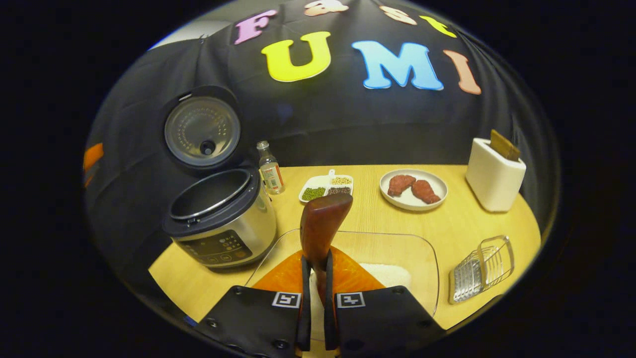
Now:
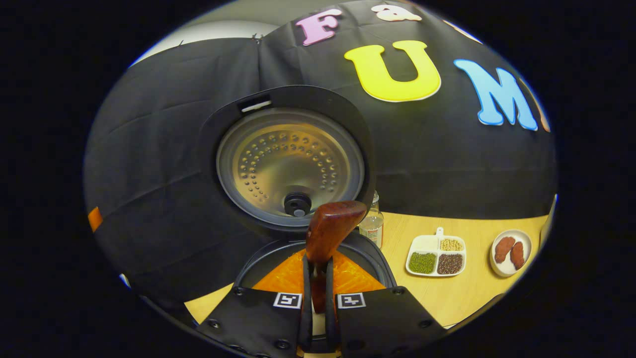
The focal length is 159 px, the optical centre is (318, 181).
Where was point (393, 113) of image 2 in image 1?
[291, 89]
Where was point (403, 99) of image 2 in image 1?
[297, 78]
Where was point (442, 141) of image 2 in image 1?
[331, 106]
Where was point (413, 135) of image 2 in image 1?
[305, 105]
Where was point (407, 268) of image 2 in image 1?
[300, 198]
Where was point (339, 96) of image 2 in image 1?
[220, 86]
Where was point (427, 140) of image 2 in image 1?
[317, 107]
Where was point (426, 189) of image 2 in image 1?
[322, 145]
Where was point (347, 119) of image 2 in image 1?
[224, 95]
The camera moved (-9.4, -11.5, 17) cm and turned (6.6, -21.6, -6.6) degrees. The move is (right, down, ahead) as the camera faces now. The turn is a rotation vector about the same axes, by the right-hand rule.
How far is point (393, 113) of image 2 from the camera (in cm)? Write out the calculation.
Match in image 1: (291, 89)
Lens distortion: too large to triangulate
Depth ≈ 43.5 cm
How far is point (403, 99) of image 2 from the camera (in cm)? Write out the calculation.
Match in image 1: (297, 78)
Lens distortion: too large to triangulate
Depth ≈ 39.3 cm
